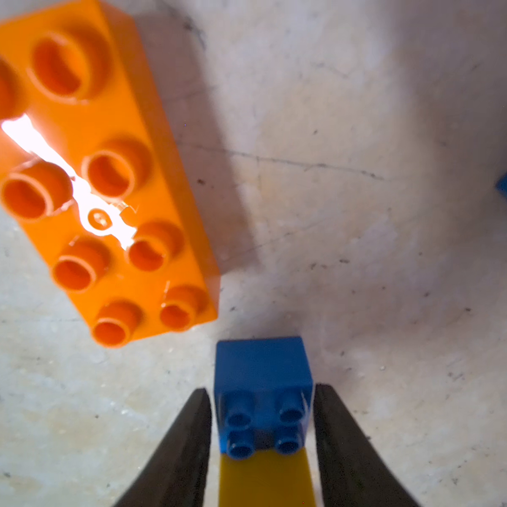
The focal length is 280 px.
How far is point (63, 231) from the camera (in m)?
0.06
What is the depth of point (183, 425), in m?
0.08
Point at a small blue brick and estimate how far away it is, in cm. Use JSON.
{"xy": [263, 381], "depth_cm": 8.8}
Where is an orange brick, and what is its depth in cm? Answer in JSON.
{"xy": [41, 87], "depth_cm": 4.7}
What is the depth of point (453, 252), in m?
0.10
